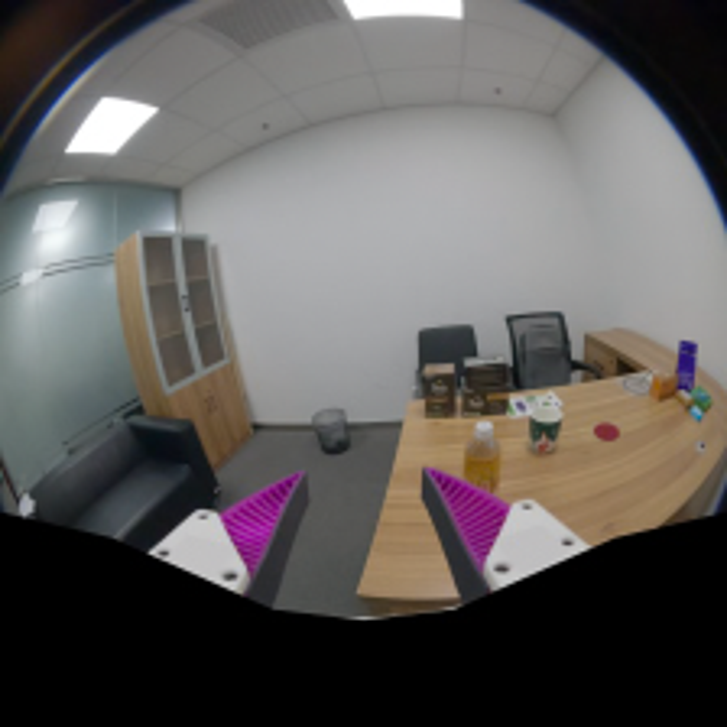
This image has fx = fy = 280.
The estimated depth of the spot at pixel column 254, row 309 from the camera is two hundred twenty-two centimetres.
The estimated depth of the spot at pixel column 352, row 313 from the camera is two hundred six centimetres.
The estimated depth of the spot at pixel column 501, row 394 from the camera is seventy-seven centimetres.
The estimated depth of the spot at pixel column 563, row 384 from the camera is one hundred thirty-four centimetres.
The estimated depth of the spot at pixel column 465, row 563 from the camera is seven centimetres.
